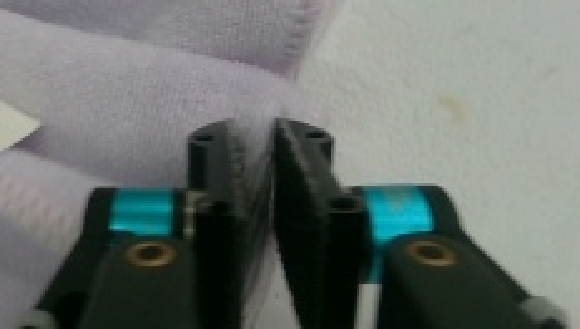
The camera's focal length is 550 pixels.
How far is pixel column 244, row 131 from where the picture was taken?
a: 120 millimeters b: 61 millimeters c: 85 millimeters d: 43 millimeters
a: 120 millimeters
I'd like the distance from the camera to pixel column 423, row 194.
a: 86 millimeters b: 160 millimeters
a: 86 millimeters
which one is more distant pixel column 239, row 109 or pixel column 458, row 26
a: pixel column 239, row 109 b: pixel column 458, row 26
b: pixel column 458, row 26
